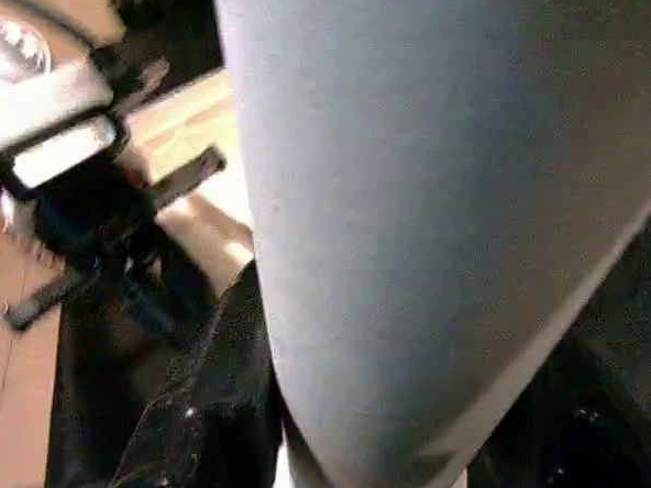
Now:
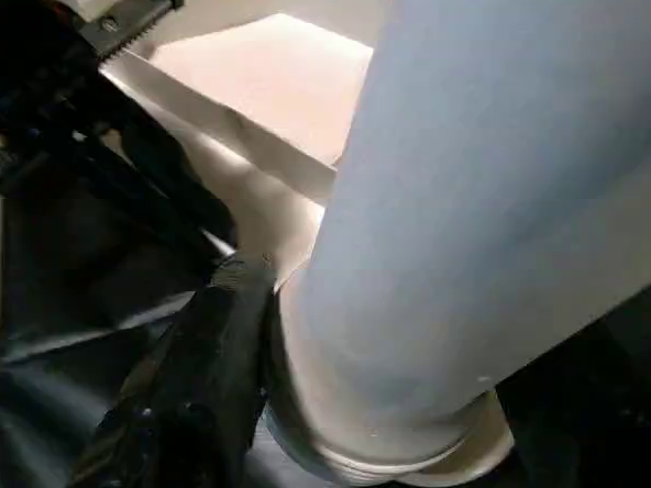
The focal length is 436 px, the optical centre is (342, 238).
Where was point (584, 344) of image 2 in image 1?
on the gripper
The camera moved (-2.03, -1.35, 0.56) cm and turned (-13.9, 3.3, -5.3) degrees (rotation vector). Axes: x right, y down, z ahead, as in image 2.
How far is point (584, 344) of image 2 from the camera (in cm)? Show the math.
In image 1: it moves with the camera, so can't triangulate
Estimated depth ~ 7.1 cm
